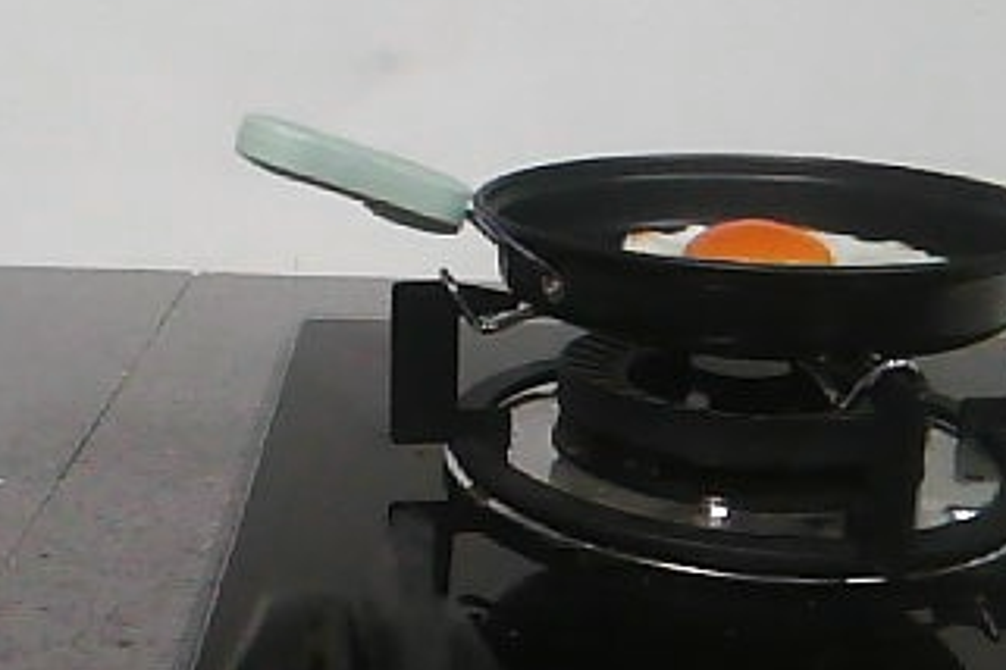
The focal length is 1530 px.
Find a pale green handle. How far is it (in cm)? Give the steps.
Location: (412, 192)
Opposite edges: (244, 127), (465, 215)
Apparent span = √((465 − 244)² + (215 − 127)²) = 238 px
True span ≈ 6.1 cm
Distance from the camera = focal length × true span ÷ apparent span = 1530 × 6.1 ÷ 238 = 39.2 cm
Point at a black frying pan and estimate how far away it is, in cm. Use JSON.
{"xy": [634, 192], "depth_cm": 51.7}
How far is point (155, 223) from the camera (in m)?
0.740
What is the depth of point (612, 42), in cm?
70.8
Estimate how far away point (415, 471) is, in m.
0.475
